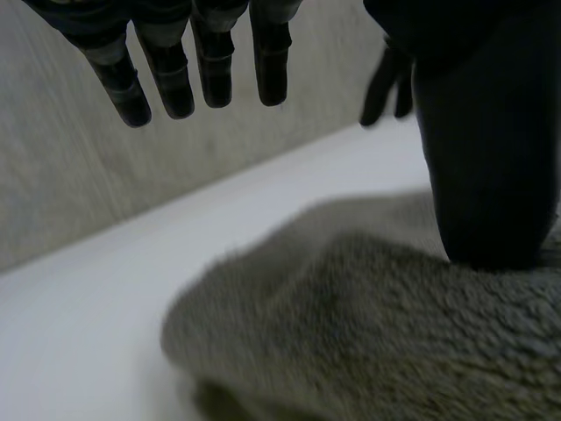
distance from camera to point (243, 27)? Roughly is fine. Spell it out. seven hundred seventeen millimetres
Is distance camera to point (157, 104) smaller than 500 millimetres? no
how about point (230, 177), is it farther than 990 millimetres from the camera no
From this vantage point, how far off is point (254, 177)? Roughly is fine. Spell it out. six hundred eighty-one millimetres
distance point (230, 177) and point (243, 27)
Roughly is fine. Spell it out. three hundred fifteen millimetres
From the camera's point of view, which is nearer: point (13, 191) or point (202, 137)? point (13, 191)
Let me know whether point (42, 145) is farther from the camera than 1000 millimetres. no
